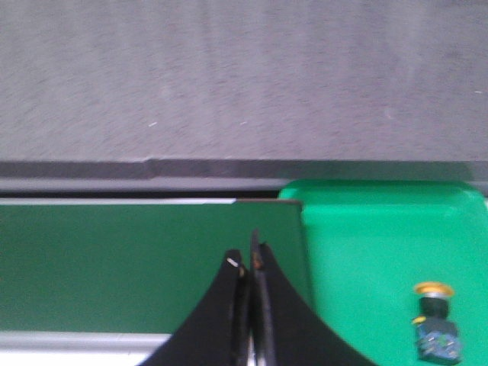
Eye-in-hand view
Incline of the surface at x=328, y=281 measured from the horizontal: 1 deg
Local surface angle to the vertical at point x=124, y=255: 89 deg
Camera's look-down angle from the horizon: 52 deg
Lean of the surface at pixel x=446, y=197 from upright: 25 deg
